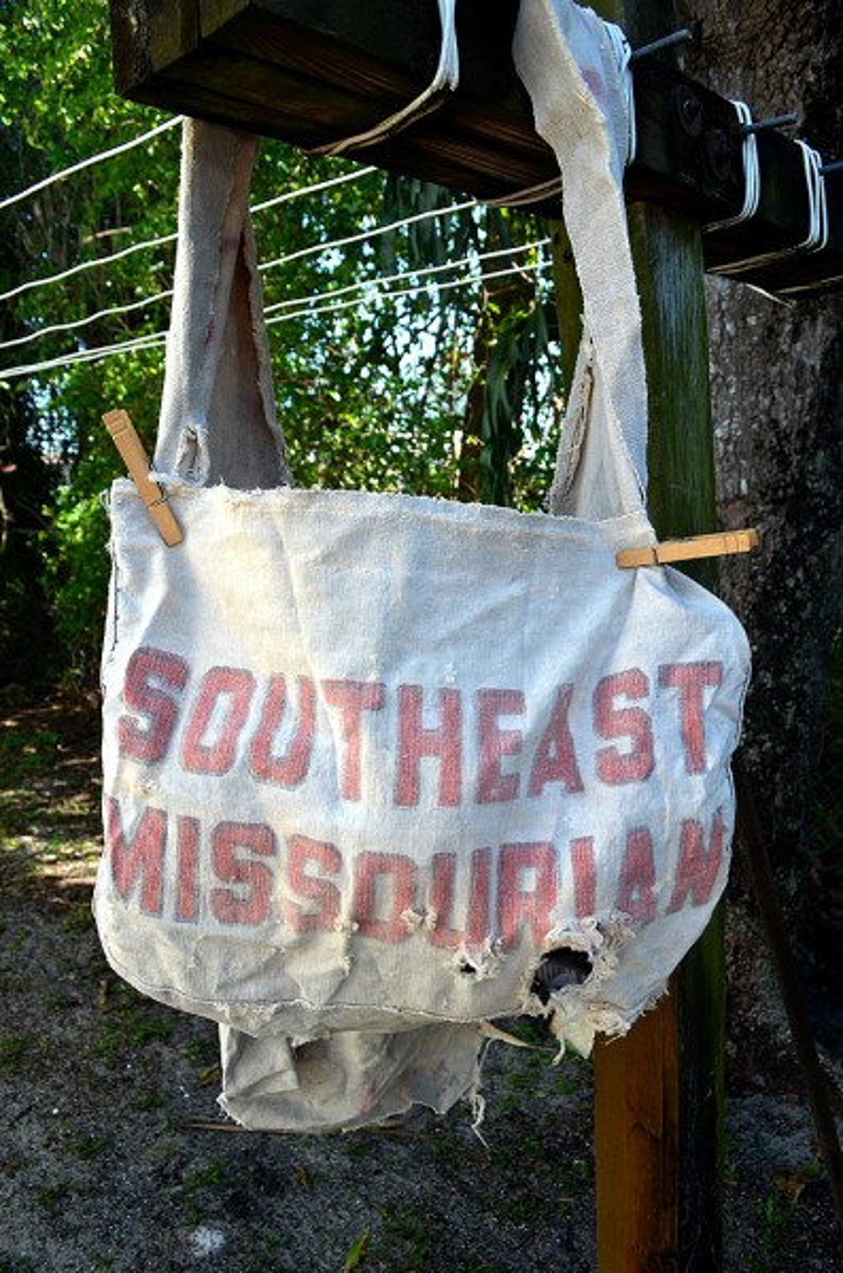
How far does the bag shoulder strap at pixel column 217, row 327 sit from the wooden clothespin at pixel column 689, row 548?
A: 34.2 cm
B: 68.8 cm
A
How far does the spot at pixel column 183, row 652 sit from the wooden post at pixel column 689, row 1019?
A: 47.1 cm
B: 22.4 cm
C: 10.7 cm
A
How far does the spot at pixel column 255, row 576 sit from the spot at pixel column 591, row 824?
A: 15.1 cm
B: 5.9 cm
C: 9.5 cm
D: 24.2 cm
D
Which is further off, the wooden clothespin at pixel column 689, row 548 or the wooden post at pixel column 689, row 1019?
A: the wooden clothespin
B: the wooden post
B
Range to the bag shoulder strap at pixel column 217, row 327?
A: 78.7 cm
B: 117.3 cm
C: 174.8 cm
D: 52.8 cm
B
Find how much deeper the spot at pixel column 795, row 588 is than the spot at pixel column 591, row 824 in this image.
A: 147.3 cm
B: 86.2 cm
B
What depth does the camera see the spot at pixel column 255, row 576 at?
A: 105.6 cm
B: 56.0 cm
A
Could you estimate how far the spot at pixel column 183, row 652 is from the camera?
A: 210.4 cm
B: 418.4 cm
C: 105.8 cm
C
